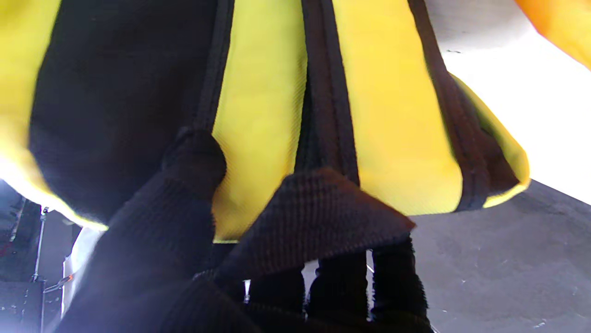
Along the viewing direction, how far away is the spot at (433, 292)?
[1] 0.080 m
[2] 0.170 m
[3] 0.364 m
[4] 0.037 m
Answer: [3] 0.364 m
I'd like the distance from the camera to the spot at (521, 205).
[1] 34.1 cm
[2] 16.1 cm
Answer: [1] 34.1 cm
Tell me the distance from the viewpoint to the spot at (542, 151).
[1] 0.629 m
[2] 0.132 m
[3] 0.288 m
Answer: [3] 0.288 m
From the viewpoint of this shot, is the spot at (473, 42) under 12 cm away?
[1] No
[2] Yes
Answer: [1] No
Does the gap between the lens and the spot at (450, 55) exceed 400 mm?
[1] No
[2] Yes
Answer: [1] No
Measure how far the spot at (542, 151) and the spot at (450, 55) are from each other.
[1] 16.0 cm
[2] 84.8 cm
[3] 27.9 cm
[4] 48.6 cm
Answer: [1] 16.0 cm
